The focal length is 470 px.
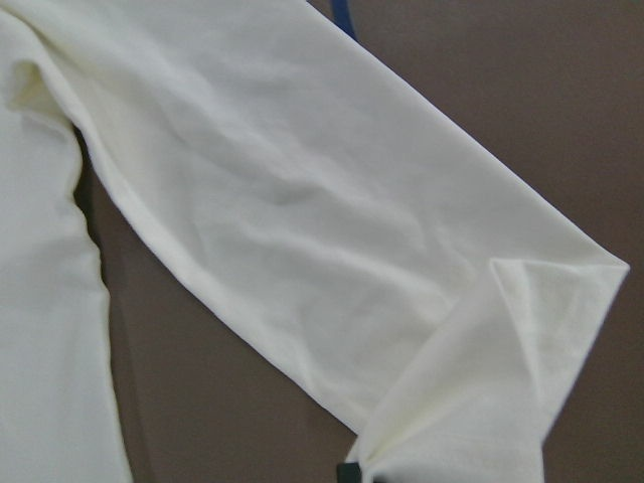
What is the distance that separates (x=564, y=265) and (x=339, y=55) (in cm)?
13.8

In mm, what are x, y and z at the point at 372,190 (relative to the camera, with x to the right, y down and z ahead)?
(23, -23, 216)

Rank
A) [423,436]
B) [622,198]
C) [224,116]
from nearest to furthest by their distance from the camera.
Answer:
[423,436], [622,198], [224,116]

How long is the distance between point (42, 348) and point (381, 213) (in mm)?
190

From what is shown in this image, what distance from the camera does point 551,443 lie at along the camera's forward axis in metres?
0.200

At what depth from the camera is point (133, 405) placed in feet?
0.773

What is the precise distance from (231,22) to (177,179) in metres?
0.082

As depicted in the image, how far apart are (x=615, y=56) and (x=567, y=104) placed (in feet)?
0.092

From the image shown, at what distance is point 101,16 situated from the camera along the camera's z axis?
242 mm

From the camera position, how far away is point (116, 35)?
0.240 meters

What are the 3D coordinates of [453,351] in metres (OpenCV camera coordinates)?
(0.045, 0.039, 0.163)

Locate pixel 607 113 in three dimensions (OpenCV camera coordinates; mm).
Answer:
(122, -55, 200)

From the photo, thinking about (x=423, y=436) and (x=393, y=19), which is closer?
(x=423, y=436)

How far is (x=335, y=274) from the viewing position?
0.717ft

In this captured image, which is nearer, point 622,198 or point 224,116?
point 622,198

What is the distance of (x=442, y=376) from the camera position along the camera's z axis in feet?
0.522

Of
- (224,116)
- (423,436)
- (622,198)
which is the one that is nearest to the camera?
(423,436)

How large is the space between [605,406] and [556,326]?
0.053 m

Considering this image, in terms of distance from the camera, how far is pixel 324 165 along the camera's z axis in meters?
0.220

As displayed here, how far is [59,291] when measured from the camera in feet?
0.798

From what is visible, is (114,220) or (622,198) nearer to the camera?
(622,198)

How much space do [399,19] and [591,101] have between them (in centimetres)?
9.2

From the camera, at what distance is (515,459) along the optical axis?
145 millimetres
